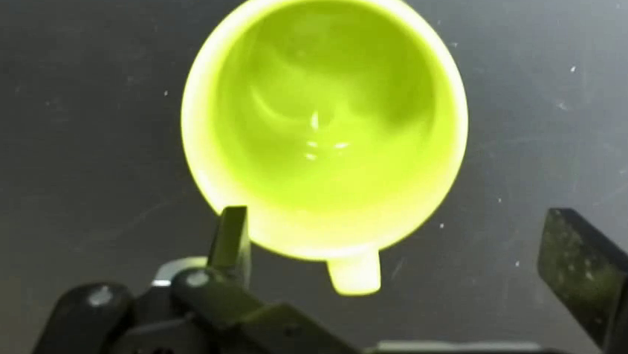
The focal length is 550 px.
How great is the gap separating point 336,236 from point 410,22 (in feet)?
0.260

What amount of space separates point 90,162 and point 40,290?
91 mm

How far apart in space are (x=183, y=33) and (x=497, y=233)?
0.603ft

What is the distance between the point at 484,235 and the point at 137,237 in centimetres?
18.3

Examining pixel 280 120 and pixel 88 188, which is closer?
pixel 280 120

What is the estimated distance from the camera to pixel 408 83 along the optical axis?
0.781 feet

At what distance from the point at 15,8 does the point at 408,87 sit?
183 millimetres

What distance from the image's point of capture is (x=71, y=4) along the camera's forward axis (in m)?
0.244

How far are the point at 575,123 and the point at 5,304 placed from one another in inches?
12.75

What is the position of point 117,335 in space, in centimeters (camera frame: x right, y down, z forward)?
(-3.6, 2.8, 9.8)

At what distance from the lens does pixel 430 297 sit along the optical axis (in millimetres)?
300

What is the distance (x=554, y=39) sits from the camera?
242 mm

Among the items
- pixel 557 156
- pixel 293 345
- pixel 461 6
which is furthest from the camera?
pixel 557 156

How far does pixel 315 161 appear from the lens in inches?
9.69

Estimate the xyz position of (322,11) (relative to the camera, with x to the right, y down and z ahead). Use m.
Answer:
(0.004, -0.072, 0.235)

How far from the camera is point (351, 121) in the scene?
0.833 ft

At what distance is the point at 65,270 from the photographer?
0.304 metres

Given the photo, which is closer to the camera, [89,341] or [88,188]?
[89,341]

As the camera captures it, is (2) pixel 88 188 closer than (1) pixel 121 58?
No

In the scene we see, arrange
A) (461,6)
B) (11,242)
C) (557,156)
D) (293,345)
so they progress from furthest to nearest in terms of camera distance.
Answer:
(11,242)
(557,156)
(461,6)
(293,345)

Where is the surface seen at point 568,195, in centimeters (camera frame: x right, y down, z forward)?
(12.5, 0.9, 27.2)

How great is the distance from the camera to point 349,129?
0.254 metres

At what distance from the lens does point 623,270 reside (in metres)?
0.128
